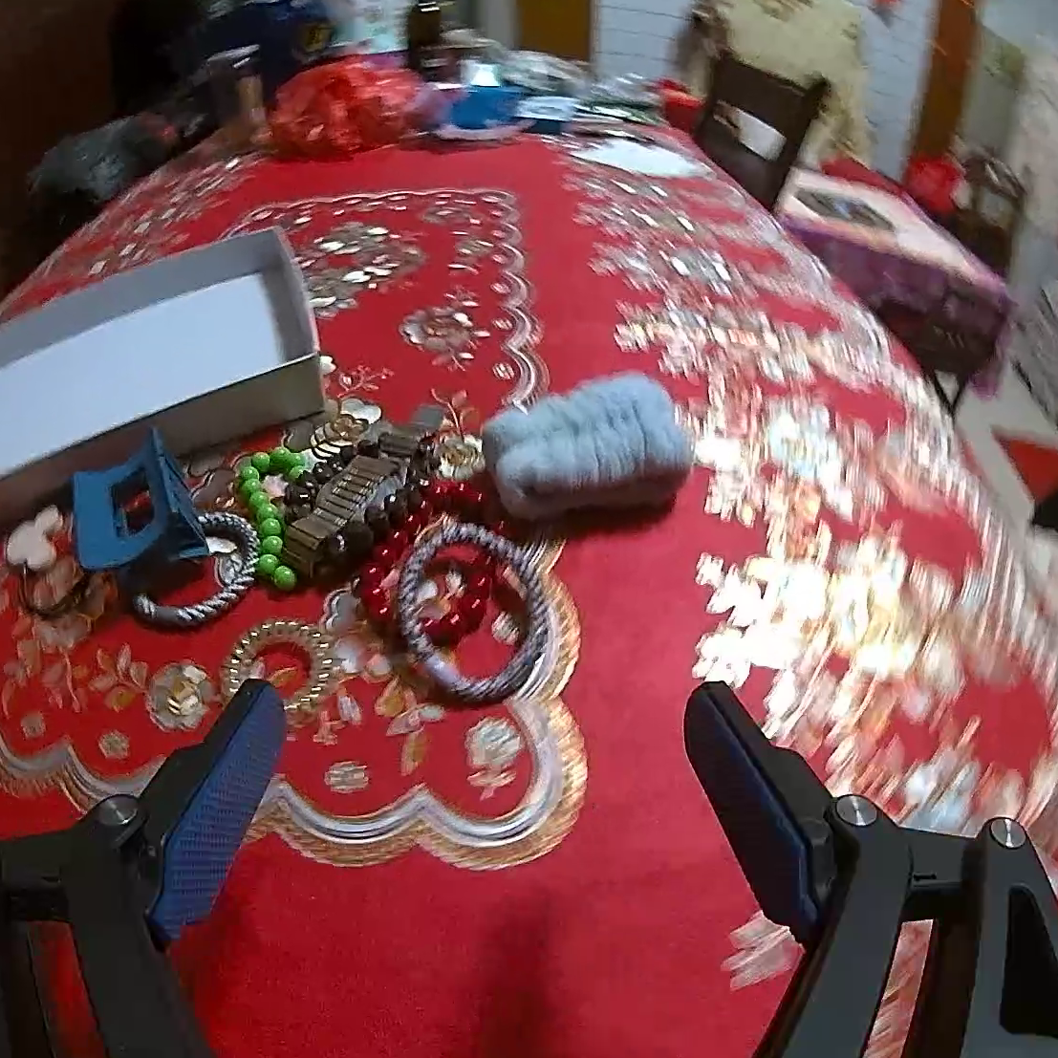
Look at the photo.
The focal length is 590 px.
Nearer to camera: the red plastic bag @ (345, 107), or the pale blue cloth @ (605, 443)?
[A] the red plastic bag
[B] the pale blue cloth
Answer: B
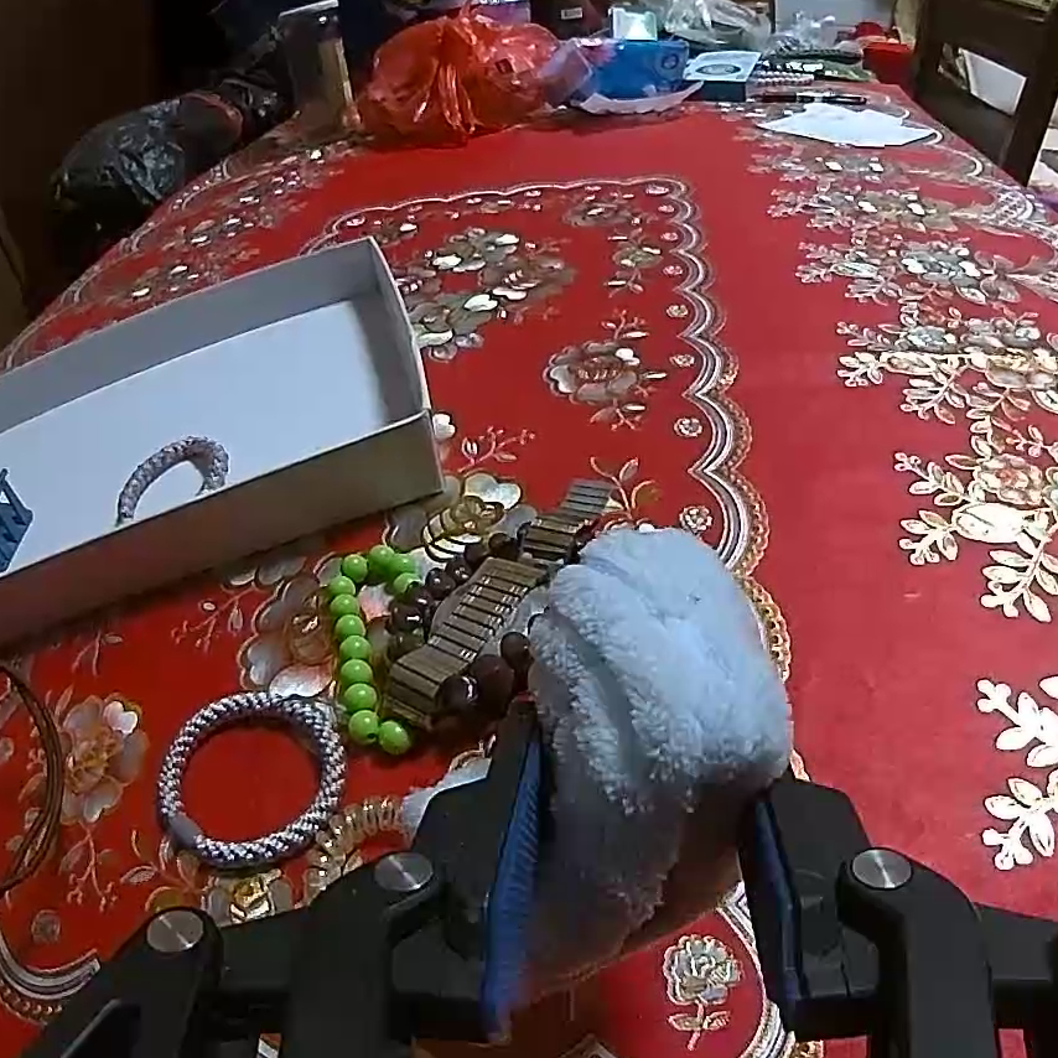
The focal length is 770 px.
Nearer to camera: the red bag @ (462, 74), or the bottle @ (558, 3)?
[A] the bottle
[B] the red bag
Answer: B
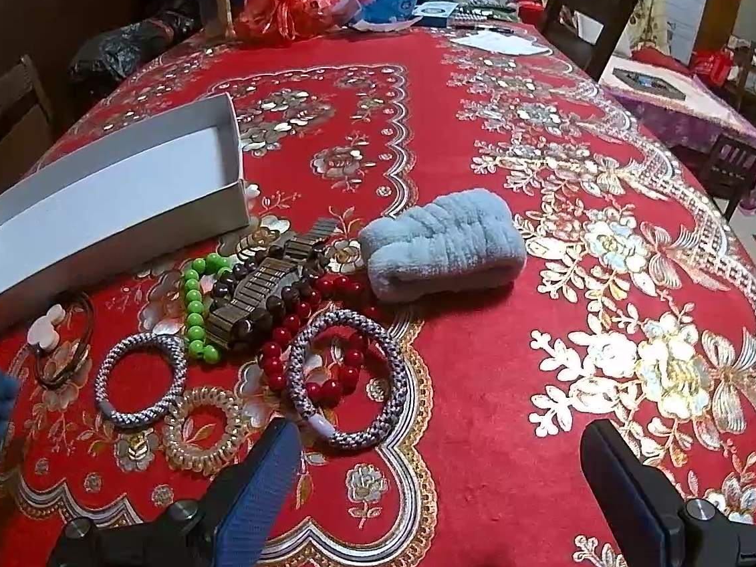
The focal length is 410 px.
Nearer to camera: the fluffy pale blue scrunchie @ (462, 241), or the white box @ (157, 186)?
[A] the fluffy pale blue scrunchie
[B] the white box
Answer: A
